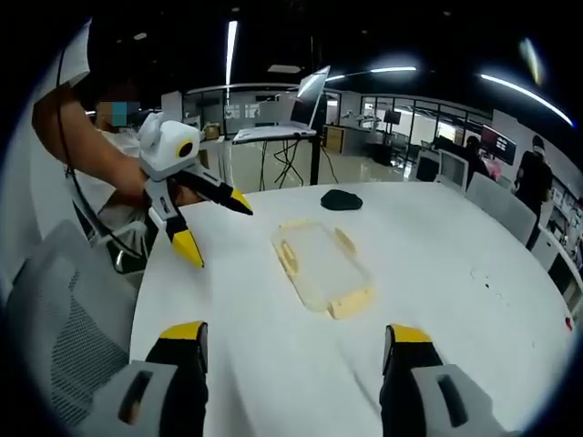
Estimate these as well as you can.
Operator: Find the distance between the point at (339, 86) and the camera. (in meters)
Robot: approx. 4.459 meters
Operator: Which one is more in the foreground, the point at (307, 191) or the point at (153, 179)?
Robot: the point at (153, 179)
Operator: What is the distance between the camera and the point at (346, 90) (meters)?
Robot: approx. 4.523 meters
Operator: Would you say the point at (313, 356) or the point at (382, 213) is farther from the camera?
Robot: the point at (382, 213)
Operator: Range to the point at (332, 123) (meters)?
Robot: approx. 5.058 meters
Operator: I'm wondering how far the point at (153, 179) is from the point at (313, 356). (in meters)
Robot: approx. 0.284 meters
